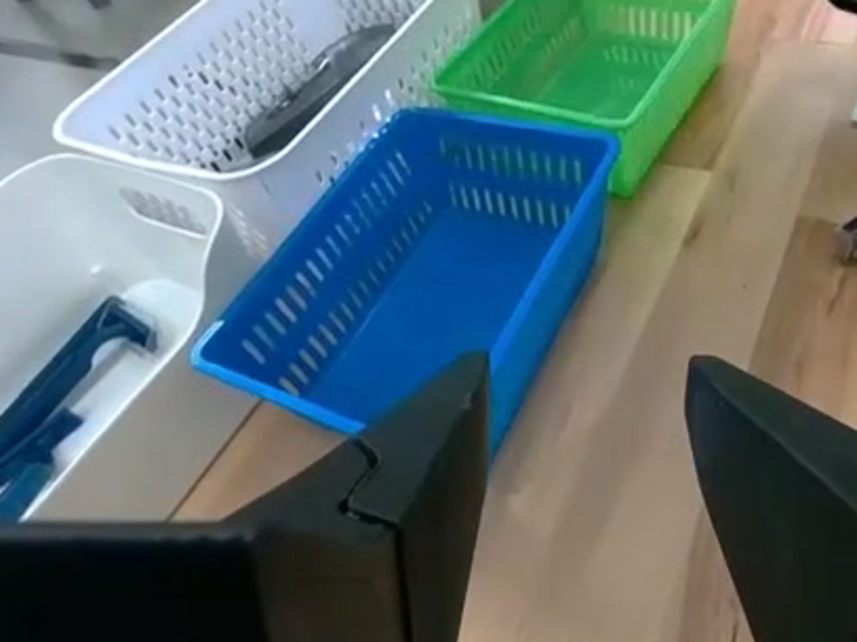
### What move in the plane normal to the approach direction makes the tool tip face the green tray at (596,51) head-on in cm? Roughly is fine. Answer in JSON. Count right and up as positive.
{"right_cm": 3, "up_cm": 4}

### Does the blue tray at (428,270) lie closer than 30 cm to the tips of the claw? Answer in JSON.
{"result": true}

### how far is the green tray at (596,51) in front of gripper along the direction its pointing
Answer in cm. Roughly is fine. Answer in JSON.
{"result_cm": 35}

